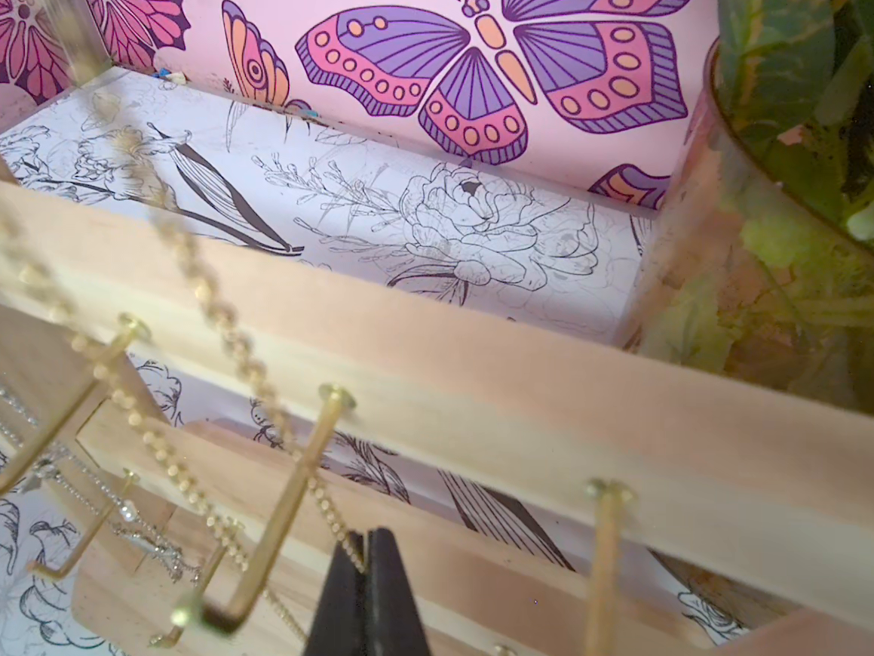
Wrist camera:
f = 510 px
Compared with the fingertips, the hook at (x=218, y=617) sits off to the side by 17 millimetres to the left.
